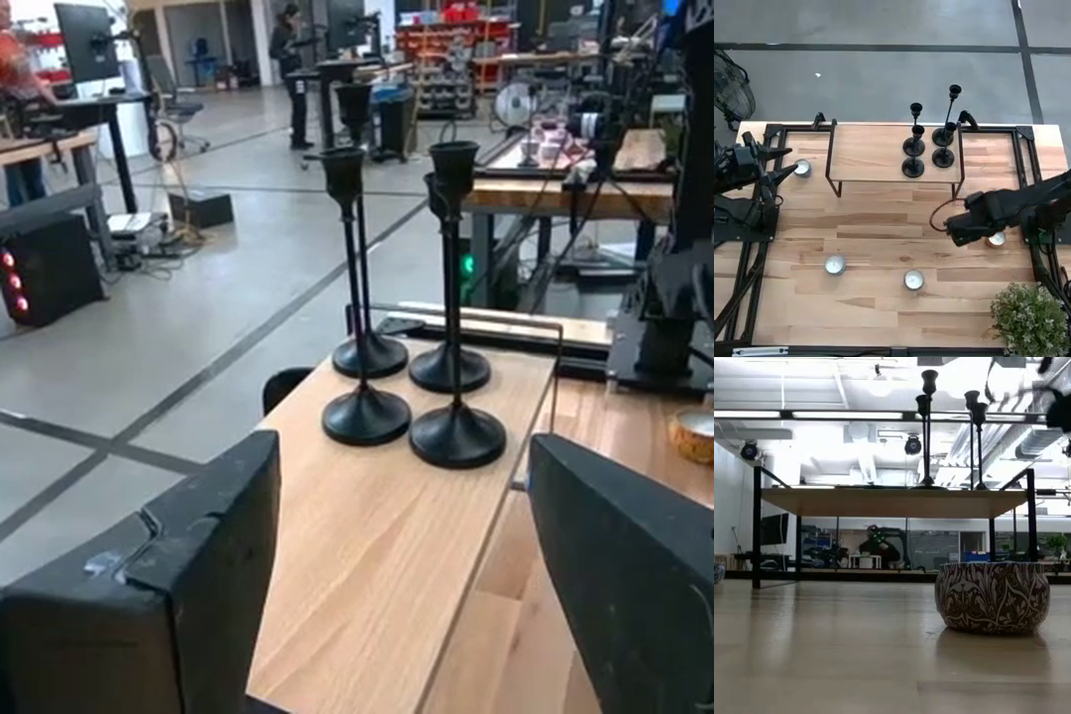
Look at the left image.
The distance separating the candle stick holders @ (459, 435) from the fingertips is 35.1 cm.
